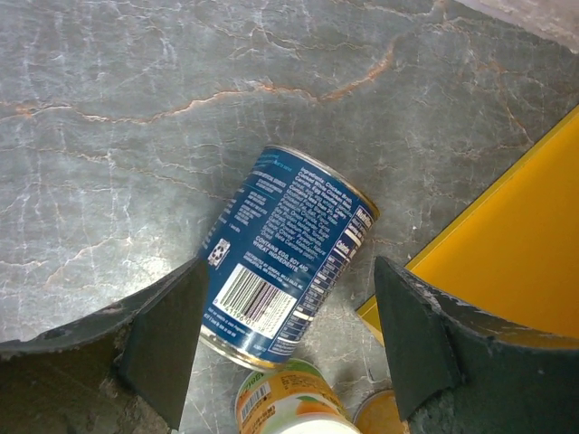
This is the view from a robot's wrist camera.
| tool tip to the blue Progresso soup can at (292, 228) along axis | 1.3 inches |
